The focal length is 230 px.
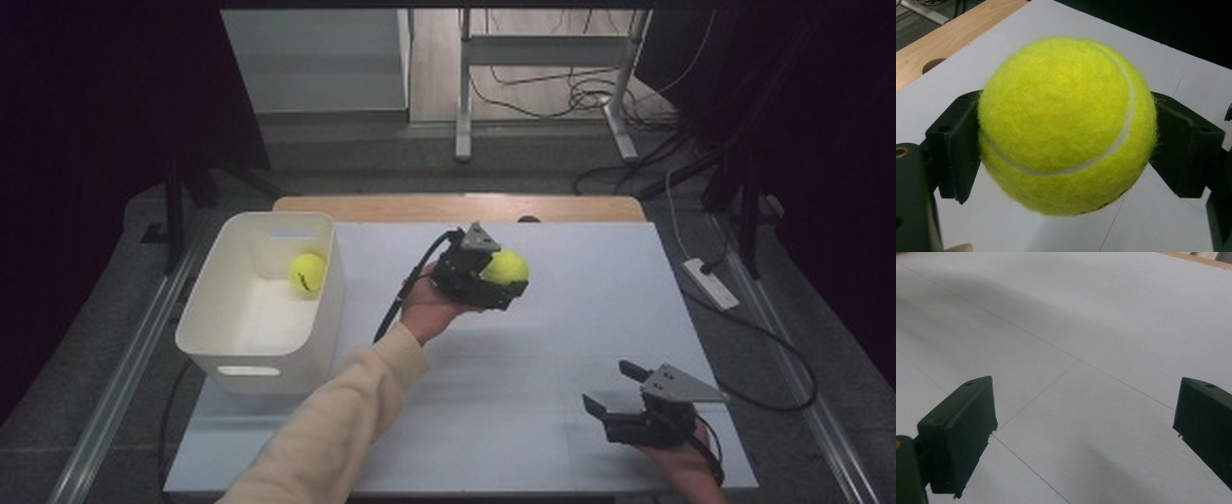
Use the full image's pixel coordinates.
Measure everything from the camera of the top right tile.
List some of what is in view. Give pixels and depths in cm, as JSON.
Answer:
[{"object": "yellow-green tennis ball", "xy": [1066, 125], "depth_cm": 7.4}]

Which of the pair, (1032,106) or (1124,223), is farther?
(1124,223)

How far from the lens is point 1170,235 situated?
0.219 m

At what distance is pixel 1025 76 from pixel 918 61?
35.3cm

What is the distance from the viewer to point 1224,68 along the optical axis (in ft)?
1.220

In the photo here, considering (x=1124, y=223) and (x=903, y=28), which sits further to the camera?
(x=903, y=28)

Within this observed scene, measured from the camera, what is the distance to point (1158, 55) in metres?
0.378

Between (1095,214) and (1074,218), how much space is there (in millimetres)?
20

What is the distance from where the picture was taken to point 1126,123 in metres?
0.079

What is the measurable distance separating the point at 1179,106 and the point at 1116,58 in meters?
0.033

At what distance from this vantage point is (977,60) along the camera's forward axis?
1.068ft

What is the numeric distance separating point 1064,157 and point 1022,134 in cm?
1.6

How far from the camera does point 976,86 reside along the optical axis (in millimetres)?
296

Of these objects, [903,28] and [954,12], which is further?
[954,12]

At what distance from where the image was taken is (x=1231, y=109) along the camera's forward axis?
0.237 metres

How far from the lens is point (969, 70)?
31.2cm

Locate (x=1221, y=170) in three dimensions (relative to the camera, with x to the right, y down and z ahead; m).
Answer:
(0.051, 0.014, 0.077)

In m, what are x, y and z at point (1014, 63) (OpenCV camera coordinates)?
(-0.018, -0.023, 0.083)
